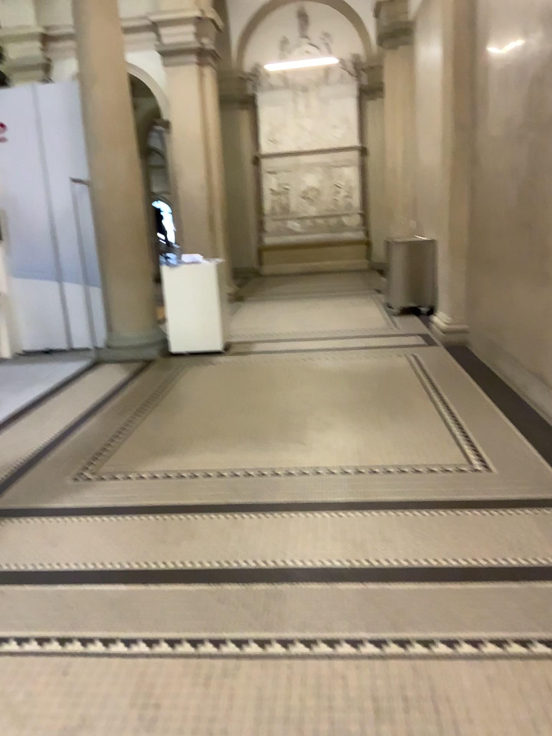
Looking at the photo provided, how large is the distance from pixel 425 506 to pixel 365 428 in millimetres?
1146

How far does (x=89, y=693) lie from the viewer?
197 centimetres

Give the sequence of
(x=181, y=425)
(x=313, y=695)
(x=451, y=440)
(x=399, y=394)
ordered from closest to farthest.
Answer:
(x=313, y=695) → (x=451, y=440) → (x=181, y=425) → (x=399, y=394)

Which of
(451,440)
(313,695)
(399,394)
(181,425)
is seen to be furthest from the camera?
(399,394)

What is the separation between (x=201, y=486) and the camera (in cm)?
344

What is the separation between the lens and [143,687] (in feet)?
6.43

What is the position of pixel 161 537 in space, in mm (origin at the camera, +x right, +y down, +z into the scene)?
(-539, 842, 2898)

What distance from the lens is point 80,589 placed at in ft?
8.14

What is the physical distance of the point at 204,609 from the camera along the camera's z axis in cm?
235

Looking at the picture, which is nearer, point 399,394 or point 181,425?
point 181,425

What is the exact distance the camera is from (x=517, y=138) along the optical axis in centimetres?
452

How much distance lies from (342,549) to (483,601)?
652 millimetres

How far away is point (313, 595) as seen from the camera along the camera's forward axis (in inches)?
92.2

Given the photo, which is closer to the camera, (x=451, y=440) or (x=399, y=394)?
(x=451, y=440)

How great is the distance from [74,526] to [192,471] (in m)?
0.81

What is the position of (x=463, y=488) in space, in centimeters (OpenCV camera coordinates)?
(98, 67, 319)

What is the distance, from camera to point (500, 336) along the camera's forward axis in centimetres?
499

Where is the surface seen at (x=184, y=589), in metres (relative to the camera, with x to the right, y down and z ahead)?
(-0.37, 0.92, 2.46)

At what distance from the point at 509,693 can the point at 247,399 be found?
3.22m

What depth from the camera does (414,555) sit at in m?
2.61

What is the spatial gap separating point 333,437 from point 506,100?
2.99m

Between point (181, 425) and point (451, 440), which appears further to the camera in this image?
point (181, 425)

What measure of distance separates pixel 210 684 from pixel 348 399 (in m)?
2.99
